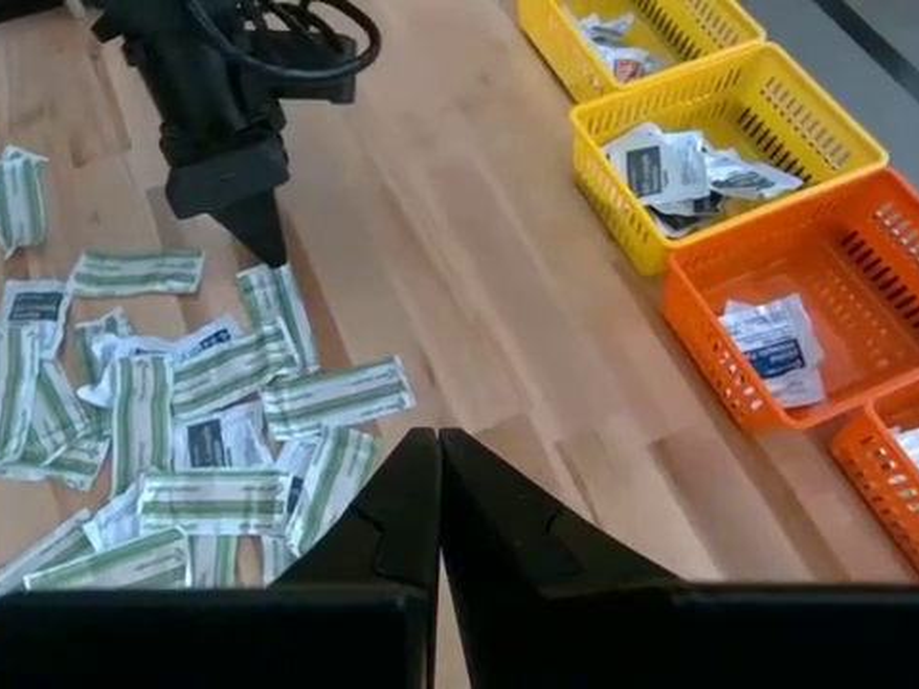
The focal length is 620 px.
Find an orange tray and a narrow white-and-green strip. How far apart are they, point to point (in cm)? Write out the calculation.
Orange tray: pixel (856, 247), depth ≈ 38.2 cm
Narrow white-and-green strip: pixel (332, 399), depth ≈ 36.8 cm
Offset across the image ≈ 33.9 cm
Depth offset = 38.2 - 36.8 = 1.4 cm
Total distance = sqrt(offset across the image^2 + depth offset^2) = sqrt(33.9^2 + 1.4^2) = 33.9 cm
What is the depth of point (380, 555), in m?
0.062
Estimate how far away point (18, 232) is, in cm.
42.5
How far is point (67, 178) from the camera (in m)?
0.444
